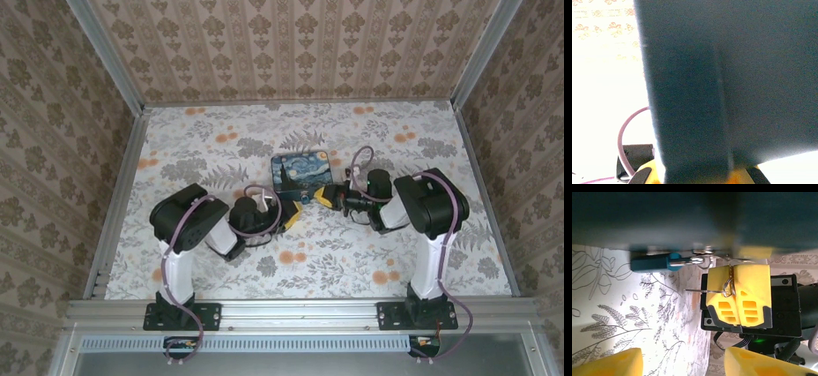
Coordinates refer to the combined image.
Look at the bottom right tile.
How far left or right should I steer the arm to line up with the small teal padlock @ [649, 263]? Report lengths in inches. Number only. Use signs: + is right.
-0.8
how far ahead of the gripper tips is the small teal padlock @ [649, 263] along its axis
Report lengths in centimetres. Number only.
3.2
